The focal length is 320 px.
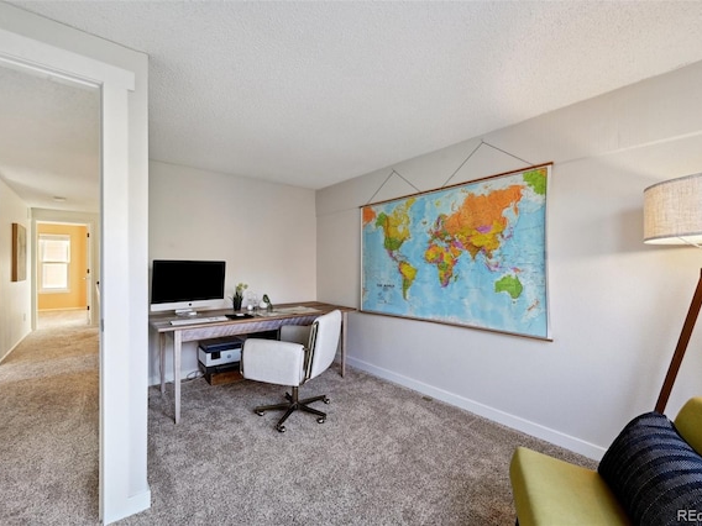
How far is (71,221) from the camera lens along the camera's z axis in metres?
5.82

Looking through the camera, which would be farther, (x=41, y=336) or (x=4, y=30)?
(x=41, y=336)

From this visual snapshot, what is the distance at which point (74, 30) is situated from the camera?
1.49 meters

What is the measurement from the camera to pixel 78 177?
12.3ft

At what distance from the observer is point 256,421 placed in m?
2.46

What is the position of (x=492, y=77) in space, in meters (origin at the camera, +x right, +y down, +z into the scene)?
(0.82, -1.07, 1.78)

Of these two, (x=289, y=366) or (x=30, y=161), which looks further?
(x=30, y=161)

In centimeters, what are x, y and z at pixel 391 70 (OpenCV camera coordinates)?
(23, -107, 175)

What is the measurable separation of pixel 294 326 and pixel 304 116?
1858 mm

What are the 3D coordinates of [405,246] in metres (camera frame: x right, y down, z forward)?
(0.56, -0.17, 3.18)

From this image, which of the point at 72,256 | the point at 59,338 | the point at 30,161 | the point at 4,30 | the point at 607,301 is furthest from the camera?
the point at 72,256

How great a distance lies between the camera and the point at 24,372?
11.7 ft

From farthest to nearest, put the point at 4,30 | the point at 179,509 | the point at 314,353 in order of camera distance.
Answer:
the point at 314,353 → the point at 179,509 → the point at 4,30

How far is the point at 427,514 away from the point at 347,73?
2.35 meters

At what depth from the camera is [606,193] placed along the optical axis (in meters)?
1.92

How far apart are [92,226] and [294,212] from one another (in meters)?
4.41

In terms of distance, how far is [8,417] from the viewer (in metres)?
2.53

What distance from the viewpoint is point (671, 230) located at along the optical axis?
1.33 meters

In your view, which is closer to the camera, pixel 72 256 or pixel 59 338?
pixel 59 338

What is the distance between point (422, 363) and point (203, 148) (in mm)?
2871

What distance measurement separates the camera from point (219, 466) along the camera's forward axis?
192 centimetres

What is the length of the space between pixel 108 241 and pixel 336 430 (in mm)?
1869

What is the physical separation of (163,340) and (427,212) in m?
2.73
